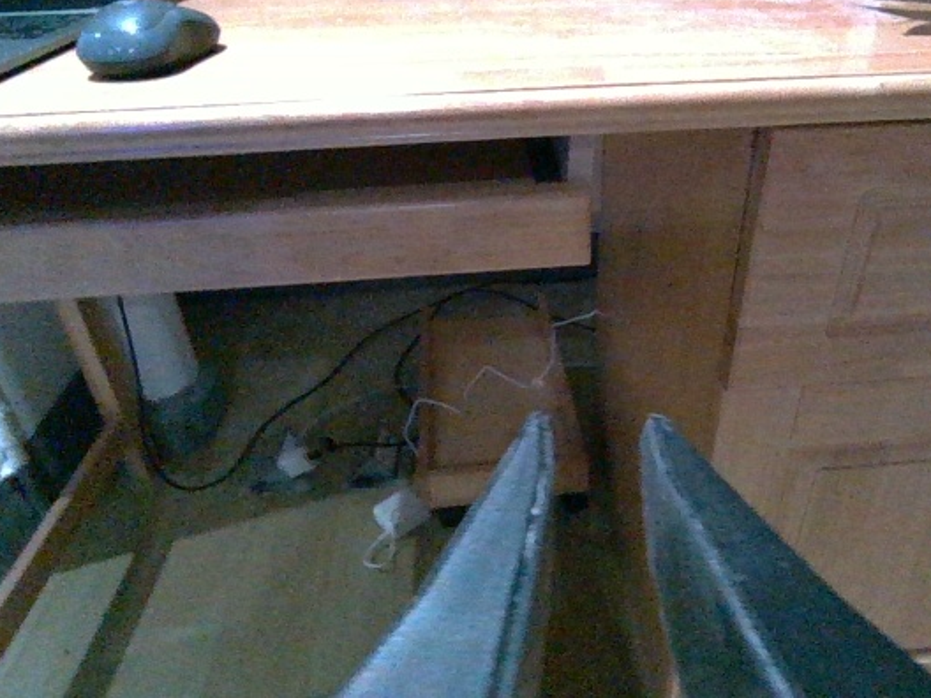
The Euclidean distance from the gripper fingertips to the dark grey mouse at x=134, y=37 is 40.3 centimetres.
